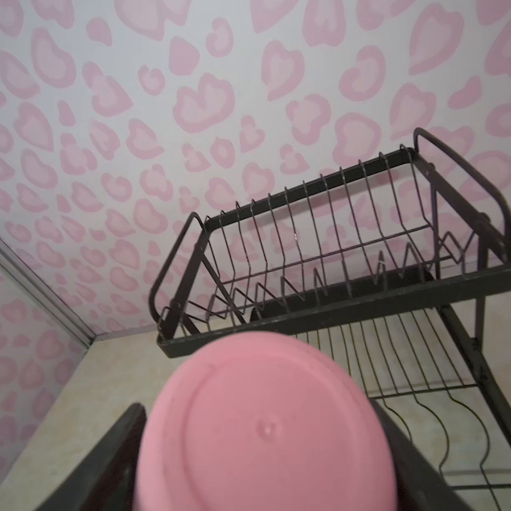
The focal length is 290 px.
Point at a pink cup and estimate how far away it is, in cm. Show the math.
Location: (264, 433)
Edge pixels: (147, 421), (378, 421)
Apparent span = 378 − 147 = 231 px
Physical span ≈ 5.7 cm
Distance from the camera = focal length × physical span ÷ apparent span = 290 × 5.7 ÷ 231 = 7.2 cm
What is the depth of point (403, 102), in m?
0.380
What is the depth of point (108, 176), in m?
0.526
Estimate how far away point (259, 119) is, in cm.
42.7
